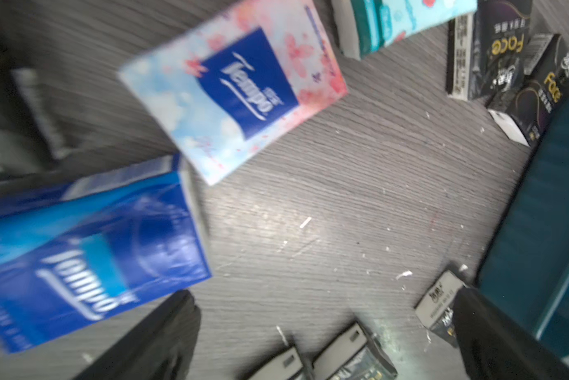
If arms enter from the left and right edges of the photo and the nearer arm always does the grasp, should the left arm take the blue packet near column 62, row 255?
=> Yes
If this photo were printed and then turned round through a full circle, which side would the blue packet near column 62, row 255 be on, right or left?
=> Left
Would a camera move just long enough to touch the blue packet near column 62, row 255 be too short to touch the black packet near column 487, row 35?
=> Yes
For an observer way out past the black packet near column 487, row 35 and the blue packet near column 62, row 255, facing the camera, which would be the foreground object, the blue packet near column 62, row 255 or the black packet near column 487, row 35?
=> The black packet
